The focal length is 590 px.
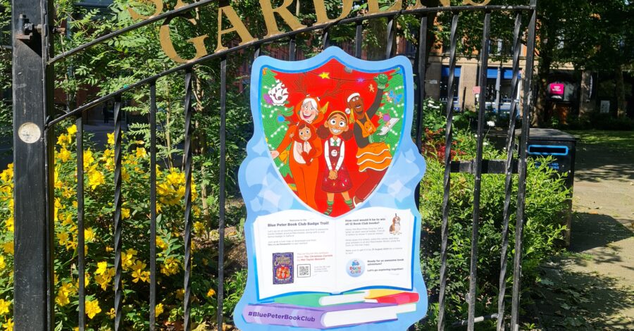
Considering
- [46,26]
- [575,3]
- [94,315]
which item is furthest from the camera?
[575,3]

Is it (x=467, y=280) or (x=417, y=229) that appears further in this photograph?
(x=467, y=280)

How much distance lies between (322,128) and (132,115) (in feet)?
14.6

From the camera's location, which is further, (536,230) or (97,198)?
(536,230)

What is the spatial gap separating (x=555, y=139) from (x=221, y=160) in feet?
16.9

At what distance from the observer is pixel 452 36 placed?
9.09 ft

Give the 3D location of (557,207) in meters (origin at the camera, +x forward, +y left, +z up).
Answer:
(4.74, -1.94, -0.34)

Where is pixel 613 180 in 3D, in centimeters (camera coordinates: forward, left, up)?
(1341, -675, -34)

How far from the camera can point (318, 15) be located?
2.57 metres

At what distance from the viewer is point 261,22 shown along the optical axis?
5.69m

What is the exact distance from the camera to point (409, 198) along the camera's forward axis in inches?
108

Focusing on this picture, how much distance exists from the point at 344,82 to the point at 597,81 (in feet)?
152

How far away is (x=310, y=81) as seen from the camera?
8.46 feet

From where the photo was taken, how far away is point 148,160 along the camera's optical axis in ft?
15.6

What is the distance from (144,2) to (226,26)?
80 centimetres

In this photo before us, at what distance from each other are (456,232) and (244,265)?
1703 millimetres

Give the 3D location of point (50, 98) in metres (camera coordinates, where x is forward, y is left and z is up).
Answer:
(2.52, 1.14, 0.29)

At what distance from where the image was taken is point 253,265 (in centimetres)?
257

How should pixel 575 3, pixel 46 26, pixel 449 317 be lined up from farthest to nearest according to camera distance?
pixel 575 3 → pixel 449 317 → pixel 46 26

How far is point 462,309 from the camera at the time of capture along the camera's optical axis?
391 centimetres

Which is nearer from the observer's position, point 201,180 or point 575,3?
point 201,180

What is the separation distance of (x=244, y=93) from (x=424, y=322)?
255cm

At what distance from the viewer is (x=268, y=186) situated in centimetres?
258
